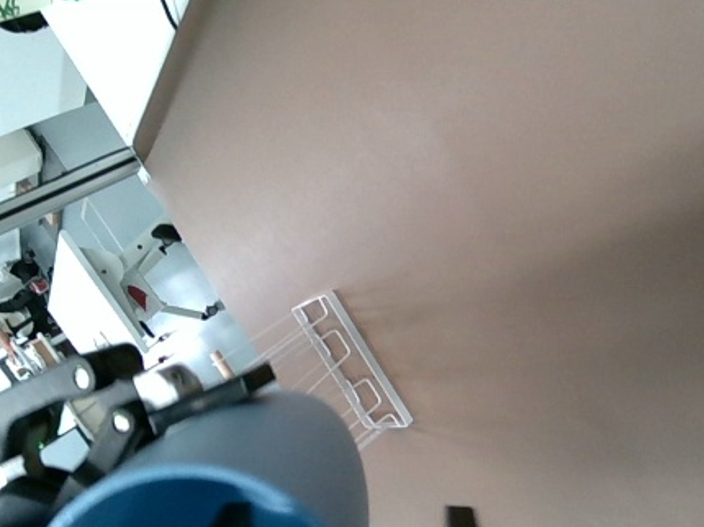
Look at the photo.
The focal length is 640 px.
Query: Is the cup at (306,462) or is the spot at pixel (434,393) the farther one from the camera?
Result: spot at pixel (434,393)
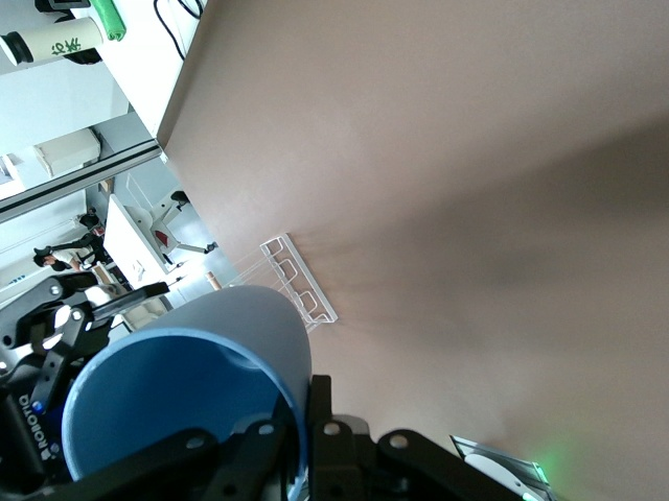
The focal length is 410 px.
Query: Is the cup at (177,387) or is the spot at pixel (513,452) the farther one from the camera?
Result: spot at pixel (513,452)
